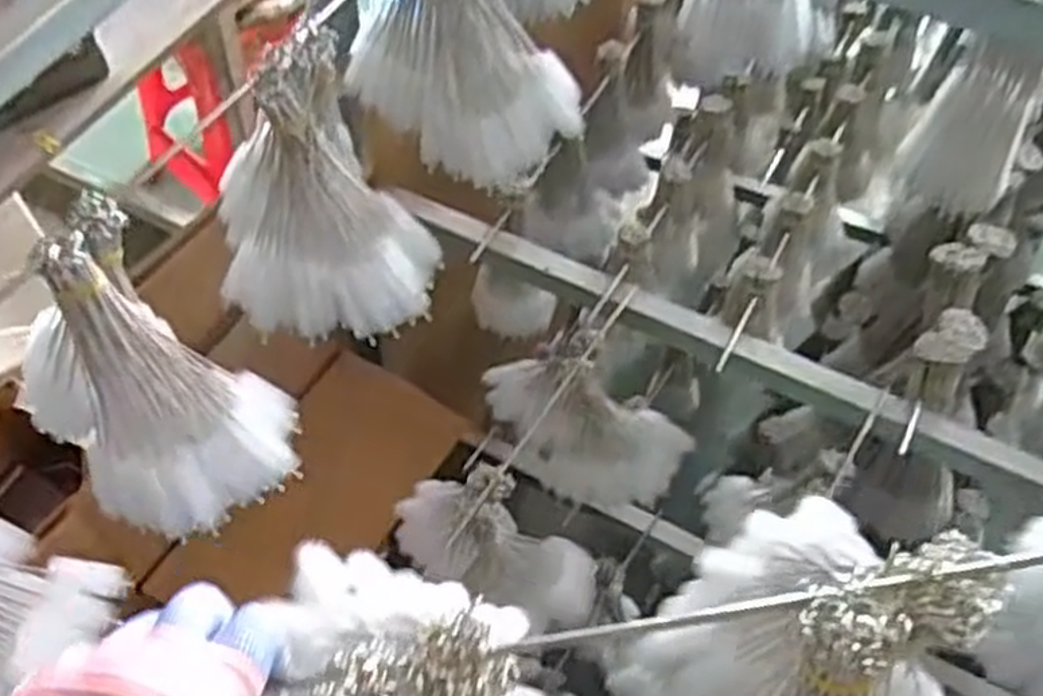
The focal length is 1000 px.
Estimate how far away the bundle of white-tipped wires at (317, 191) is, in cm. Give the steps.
Edges: (313, 27), (313, 340)
Actual span ≈ 22.7 cm
Span in pixels = 340 - 27 = 313 px
Distance from the camera = focal length · actual span / span in pixels = 1000 · 22.7 / 313 = 72.5 cm
